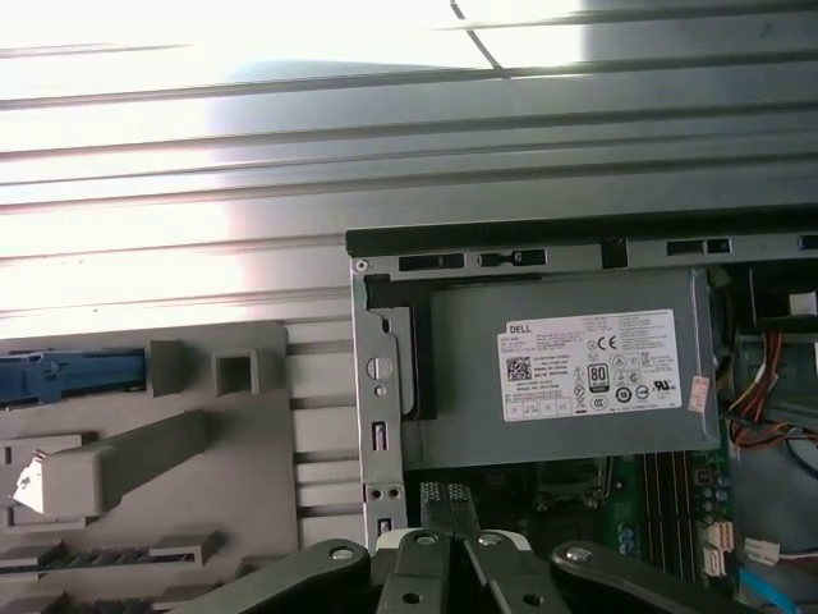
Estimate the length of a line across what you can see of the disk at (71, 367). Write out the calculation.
Physical size ≈ 2.4 cm
Opposite edges: (70, 350), (74, 396)
Apparent size = √((74 − 70)² + (396 − 350)²) = 46 px
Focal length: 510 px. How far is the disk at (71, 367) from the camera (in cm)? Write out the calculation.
Distance from the camera = focal length × physical size ÷ apparent size = 510 × 2.4 ÷ 46 = 26.6 cm
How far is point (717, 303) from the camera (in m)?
0.36
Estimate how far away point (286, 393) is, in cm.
36.8
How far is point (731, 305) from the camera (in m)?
0.35
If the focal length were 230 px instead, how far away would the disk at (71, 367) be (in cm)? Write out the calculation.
Distance from the camera = focal length × physical size ÷ apparent size = 230 × 2.4 ÷ 46 = 12.0 cm
